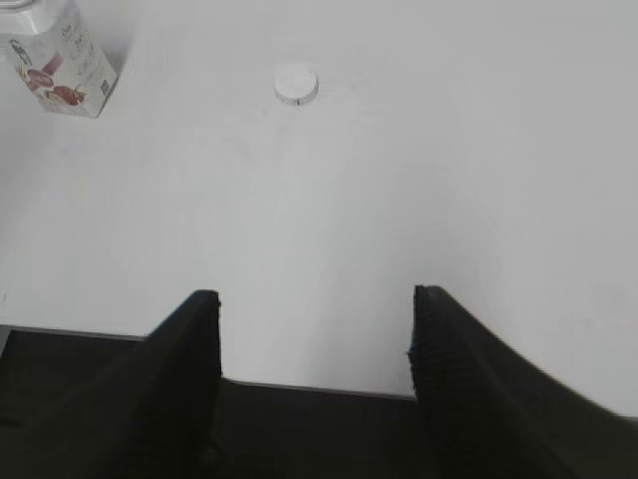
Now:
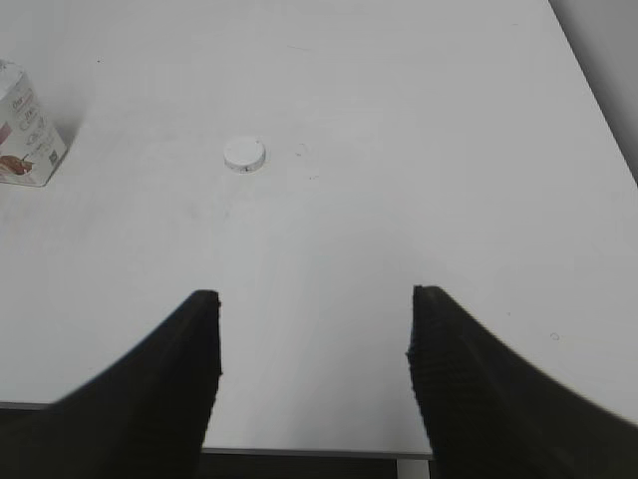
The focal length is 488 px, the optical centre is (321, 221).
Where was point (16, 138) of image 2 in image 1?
[67, 68]
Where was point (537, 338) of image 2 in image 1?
[600, 293]
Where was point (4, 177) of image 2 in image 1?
[58, 107]
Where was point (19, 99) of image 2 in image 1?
[68, 26]
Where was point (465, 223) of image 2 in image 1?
[531, 165]
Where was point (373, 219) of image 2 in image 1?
[430, 159]
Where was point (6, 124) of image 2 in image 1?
[57, 54]
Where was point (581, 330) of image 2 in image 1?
out of view
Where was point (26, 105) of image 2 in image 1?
[75, 32]
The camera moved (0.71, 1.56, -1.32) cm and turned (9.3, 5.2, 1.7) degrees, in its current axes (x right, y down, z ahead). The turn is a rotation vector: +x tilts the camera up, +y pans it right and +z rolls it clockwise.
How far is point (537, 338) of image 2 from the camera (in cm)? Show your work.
In image 1: (600, 293)
Lens distortion: small
Corrected for the turn = (600, 293) rotated by (-9.3, -5.2, -1.7) degrees = (556, 364)
Disparity in y = 364 − 338 = 26 px
Pixels from centre = 364 − 221 = 143 px
Depth = (focal length × move down − pixels from centre × move ahead) ÷ disparity = (488 × 1.56 − 143 × (-1.32)) ÷ 26 = (761.28 − (-188.76)) ÷ 26 = 950.04 ÷ 26 = 36.5 cm
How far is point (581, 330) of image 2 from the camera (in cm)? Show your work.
In image 1: out of view, so can't triangulate
Depth by eye ≈ 37.5 cm
